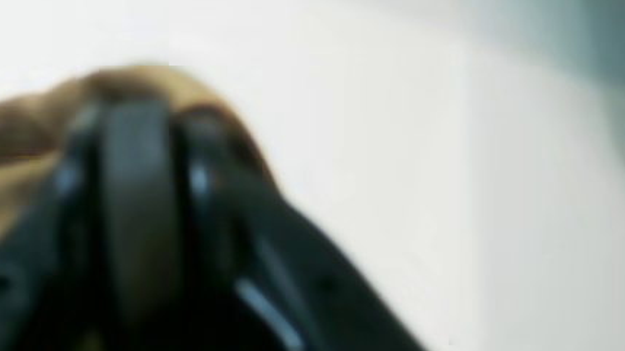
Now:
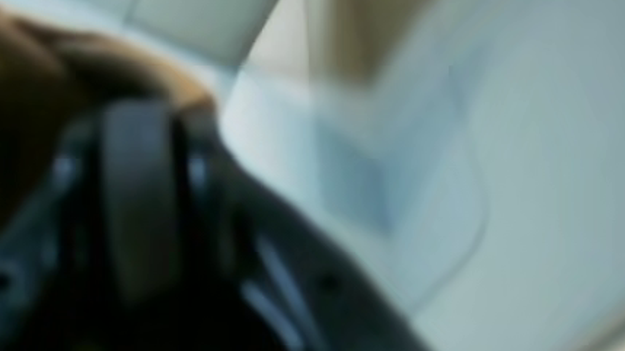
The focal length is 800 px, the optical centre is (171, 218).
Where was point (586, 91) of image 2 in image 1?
out of view
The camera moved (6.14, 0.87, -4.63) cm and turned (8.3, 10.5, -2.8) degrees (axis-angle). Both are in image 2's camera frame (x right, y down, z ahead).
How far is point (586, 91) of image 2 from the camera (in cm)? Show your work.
Same point in image 1: out of view, so can't triangulate
Depth ≈ 44.8 cm
